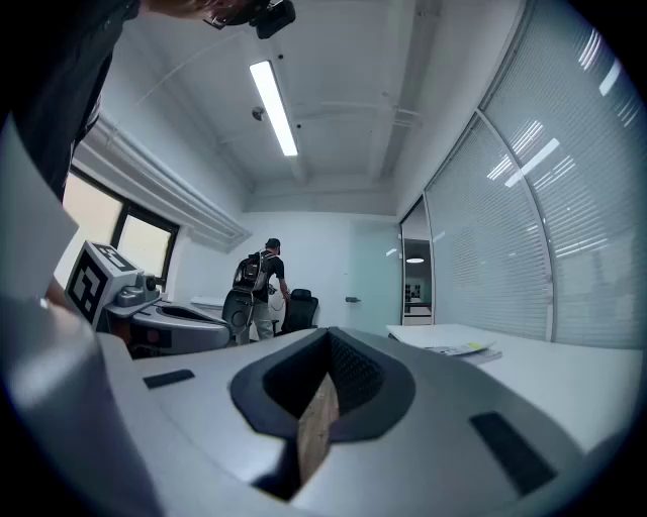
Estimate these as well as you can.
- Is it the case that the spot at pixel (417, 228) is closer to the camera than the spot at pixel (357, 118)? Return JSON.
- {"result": false}
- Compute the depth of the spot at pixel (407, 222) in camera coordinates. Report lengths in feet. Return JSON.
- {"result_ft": 7.5}
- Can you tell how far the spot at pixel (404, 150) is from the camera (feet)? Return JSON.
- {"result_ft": 6.5}
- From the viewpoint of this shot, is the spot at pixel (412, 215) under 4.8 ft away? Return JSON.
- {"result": false}
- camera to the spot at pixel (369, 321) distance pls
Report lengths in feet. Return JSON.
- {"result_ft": 7.0}
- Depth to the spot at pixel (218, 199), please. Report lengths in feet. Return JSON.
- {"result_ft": 7.4}
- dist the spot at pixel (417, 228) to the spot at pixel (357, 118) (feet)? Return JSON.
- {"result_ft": 6.6}
